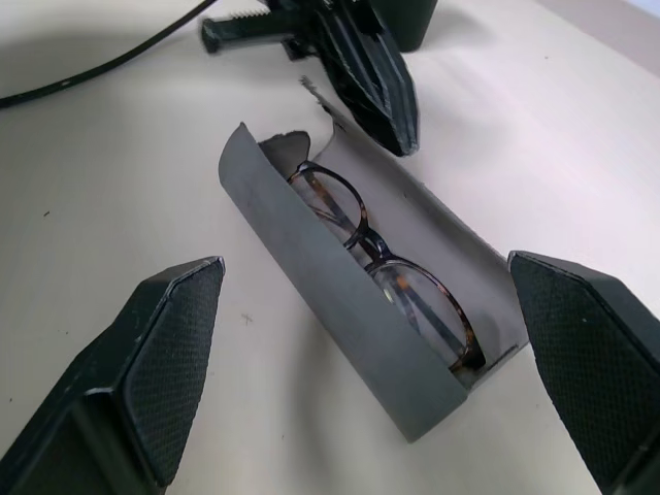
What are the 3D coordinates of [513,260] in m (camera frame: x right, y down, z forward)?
(0.047, 0.003, 0.101)

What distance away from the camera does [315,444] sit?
0.149 metres

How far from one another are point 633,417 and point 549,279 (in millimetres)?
30

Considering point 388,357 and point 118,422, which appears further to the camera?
point 388,357

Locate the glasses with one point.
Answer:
(384, 267)

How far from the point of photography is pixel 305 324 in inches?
7.14

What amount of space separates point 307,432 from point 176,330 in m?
0.097

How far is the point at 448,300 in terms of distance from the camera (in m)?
0.200

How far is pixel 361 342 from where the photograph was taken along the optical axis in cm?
15.9

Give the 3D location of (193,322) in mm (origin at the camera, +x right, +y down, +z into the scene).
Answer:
(-26, 15, 81)

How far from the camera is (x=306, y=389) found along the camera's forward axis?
162 mm

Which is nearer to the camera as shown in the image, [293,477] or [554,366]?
[554,366]

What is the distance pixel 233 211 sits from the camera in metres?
0.220

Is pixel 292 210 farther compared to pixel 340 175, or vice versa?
pixel 340 175

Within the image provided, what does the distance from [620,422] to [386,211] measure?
0.590 feet

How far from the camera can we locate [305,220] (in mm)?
172

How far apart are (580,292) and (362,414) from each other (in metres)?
0.106

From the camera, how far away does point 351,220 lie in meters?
0.228
